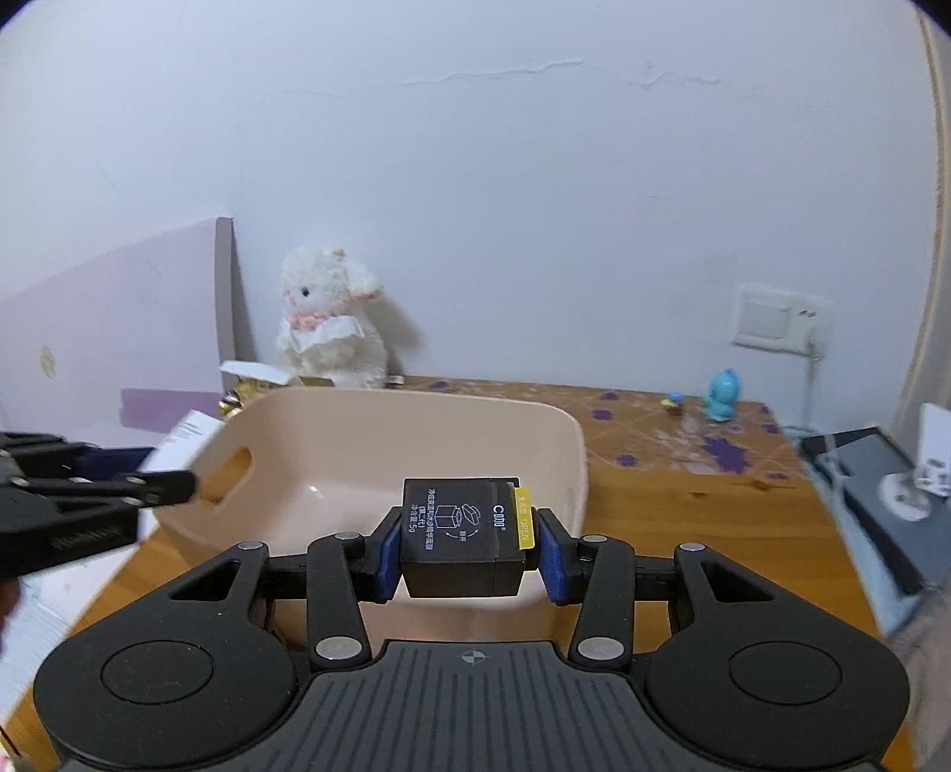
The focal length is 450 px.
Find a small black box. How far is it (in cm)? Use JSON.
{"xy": [460, 526], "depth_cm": 12.2}
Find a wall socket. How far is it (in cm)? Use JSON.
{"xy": [771, 320], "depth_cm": 51.3}
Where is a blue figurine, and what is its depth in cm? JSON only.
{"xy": [724, 387], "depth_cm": 50.4}
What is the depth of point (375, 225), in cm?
57.3
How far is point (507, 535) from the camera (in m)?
0.120
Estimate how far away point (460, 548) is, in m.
0.117
